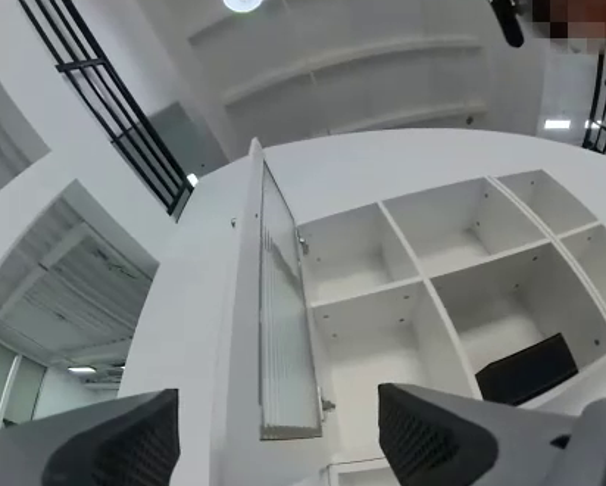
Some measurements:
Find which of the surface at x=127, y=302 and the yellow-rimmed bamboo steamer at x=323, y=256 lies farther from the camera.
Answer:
There isn't a yellow-rimmed bamboo steamer in this view.
